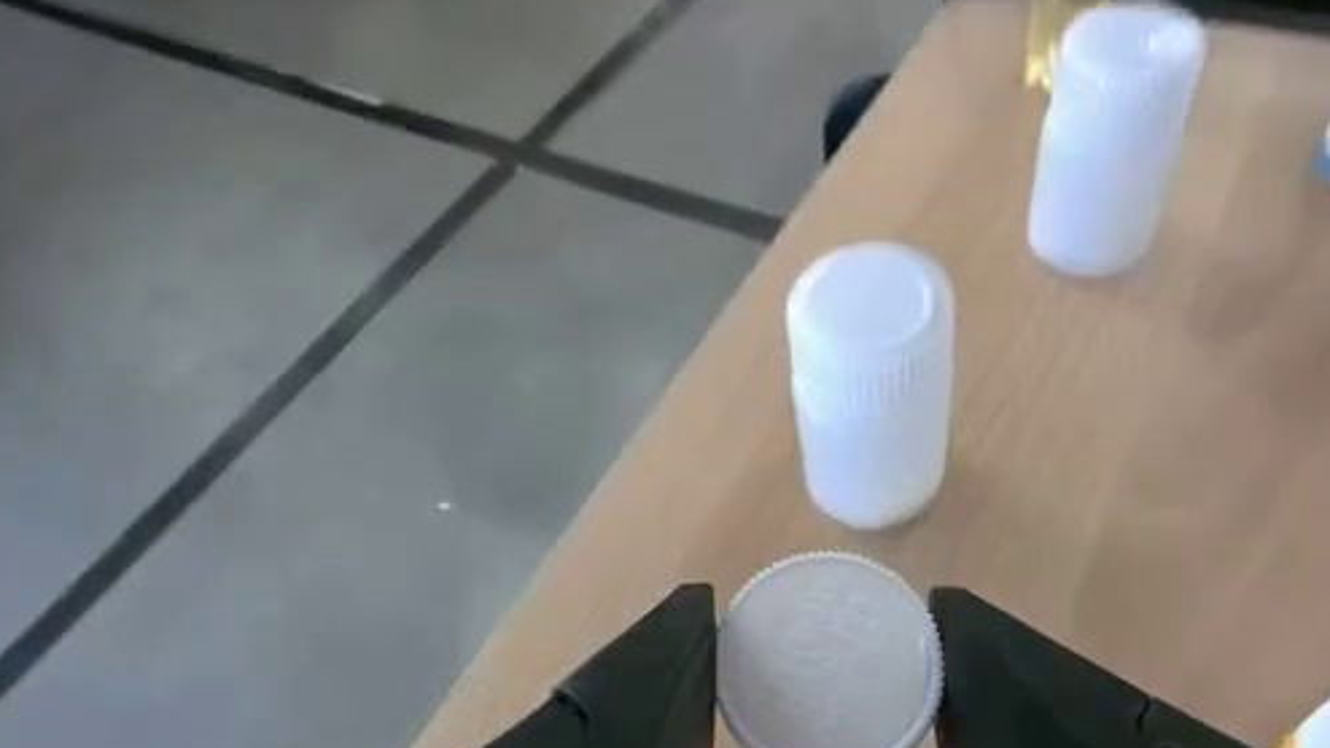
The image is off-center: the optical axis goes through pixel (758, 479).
Where is the white bottle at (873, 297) located with respect to the camera? Answer as x, y, z in inches, with axes x right, y forward, z up.
0.9, 6.4, 1.3
